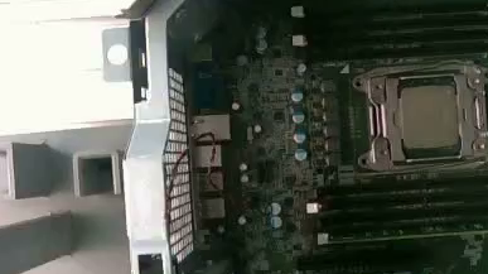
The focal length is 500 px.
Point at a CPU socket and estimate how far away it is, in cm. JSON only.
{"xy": [429, 106], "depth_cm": 35.3}
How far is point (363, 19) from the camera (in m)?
0.36
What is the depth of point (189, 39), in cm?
29.4
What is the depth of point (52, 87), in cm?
37.3
